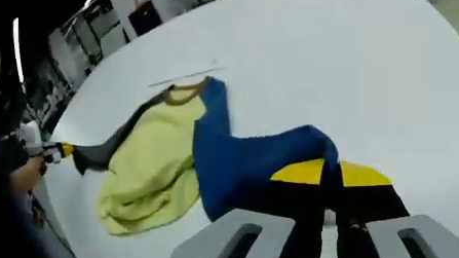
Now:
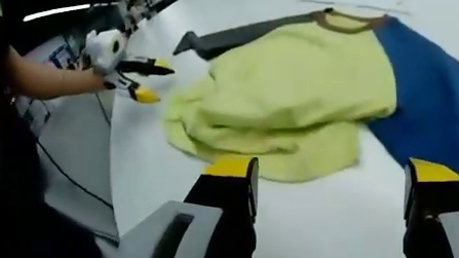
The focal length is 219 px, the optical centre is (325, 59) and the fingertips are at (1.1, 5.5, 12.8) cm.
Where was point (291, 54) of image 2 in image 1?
[152, 135]
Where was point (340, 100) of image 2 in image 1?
[181, 157]
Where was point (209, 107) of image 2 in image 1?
[116, 191]
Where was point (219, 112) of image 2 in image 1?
[122, 193]
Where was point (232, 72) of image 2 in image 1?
[123, 161]
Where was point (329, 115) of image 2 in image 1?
[178, 170]
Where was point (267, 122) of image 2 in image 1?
[149, 188]
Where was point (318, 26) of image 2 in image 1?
[166, 104]
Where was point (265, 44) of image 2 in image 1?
[136, 132]
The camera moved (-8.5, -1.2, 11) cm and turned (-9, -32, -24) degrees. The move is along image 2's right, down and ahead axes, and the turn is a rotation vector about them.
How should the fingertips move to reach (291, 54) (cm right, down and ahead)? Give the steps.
Match in image 1: (152, 135)
Lens distortion: too large to triangulate
Depth ≈ 30.6 cm
Right of the camera = (x − centre x) × depth / focal length = (291 − 325) × 30.6 / 219 = -4.8 cm
Down from the camera = (y − centre y) × depth / focal length = (54 − 59) × 30.6 / 219 = -0.7 cm
From the fingertips = (right, down, depth) − fingertips = (-4.8, -0.7, 30.6) − (1.1, 5.5, 12.8) = (-5.9, -6.2, 17.8) cm
Between the fingers? no
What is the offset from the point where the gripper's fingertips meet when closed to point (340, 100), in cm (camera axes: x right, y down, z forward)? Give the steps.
Match in image 1: (181, 157)
Lens distortion: too large to triangulate
Depth ≈ 21.0 cm
Right of the camera = (x − centre x) × depth / focal length = (340 − 325) × 21.0 / 219 = 1.4 cm
Down from the camera = (y − centre y) × depth / focal length = (100 − 59) × 21.0 / 219 = 3.9 cm
From the fingertips = (right, down, depth) − fingertips = (1.4, 3.9, 21.0) − (1.1, 5.5, 12.8) = (0.3, -1.6, 8.2) cm
Between the fingers? no
